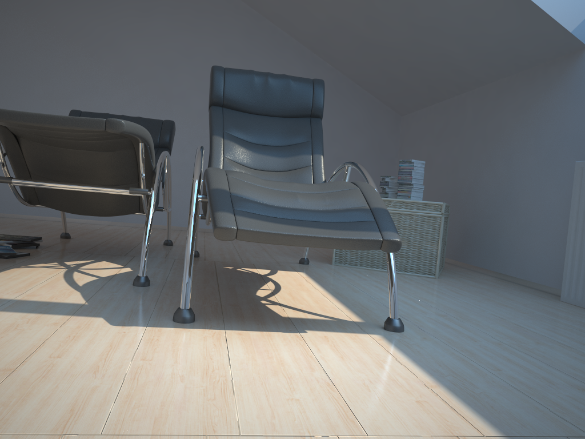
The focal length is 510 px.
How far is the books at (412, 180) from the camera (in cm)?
368.2
